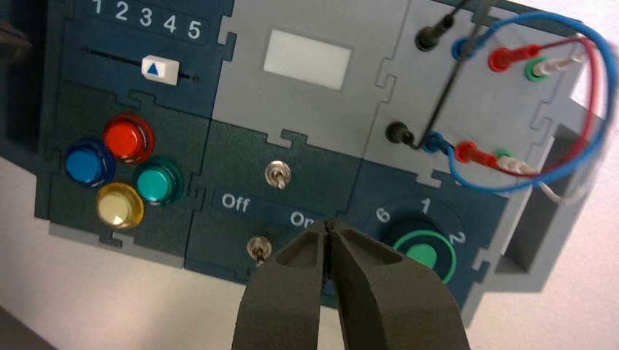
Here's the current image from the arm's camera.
In camera coordinates, the top switch at pixel [277, 174] has a depth of 20 cm.
